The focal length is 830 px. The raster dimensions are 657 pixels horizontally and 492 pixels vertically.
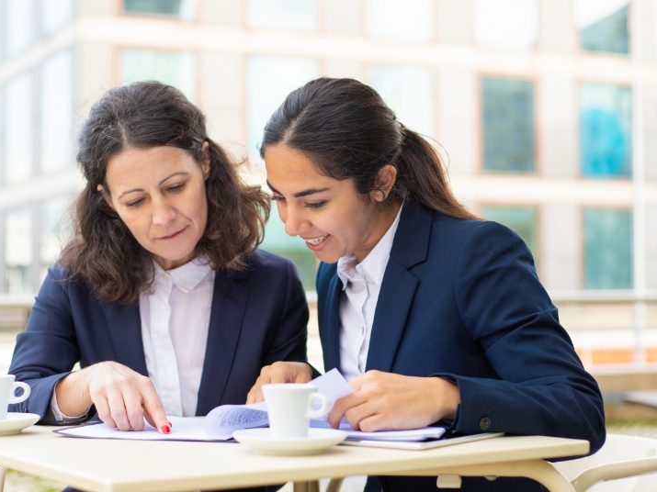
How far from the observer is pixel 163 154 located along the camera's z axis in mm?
1759

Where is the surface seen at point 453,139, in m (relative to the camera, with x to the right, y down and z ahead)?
(2.02, -1.74, 13.54)

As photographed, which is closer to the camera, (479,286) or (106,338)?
(479,286)

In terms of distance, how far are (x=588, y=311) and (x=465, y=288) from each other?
5.68m

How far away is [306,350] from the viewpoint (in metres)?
2.03

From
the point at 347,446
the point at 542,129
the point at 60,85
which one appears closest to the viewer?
the point at 347,446

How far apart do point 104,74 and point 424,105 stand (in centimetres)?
518

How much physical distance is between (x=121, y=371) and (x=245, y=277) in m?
0.58

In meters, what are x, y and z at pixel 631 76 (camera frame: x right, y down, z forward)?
(5.44, -3.05, 15.13)

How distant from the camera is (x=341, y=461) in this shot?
3.22 ft

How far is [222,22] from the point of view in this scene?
479 inches

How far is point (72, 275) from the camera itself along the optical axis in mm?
1876

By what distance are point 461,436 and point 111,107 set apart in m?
1.07

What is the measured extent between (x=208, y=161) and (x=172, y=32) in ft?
34.3

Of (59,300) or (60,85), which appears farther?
(60,85)

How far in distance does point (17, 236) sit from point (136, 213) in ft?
39.7

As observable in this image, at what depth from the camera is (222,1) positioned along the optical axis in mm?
12381

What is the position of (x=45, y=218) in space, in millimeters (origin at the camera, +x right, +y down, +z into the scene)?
(-4267, -409, 12321)

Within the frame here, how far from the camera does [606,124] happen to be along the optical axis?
48.9 ft

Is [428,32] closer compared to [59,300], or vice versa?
[59,300]

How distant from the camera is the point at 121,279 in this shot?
1.85 meters

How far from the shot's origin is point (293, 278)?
6.66 ft

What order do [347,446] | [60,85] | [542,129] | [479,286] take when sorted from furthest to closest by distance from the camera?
[542,129] → [60,85] → [479,286] → [347,446]
